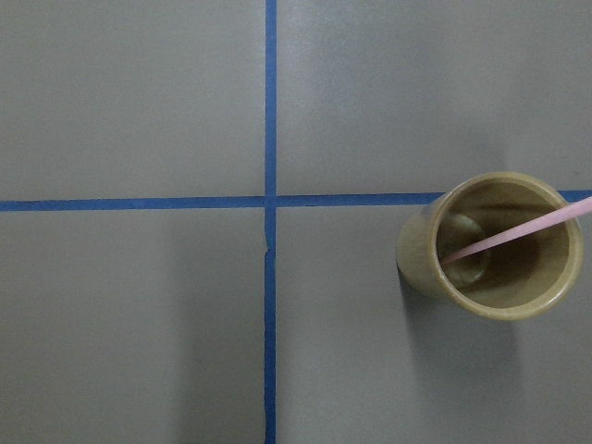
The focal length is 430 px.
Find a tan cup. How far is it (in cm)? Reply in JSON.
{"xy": [416, 253], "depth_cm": 27.1}
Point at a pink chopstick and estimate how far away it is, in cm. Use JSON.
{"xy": [546, 221], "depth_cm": 24.1}
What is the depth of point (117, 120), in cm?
40.0
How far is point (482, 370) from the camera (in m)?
0.352
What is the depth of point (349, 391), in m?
0.360
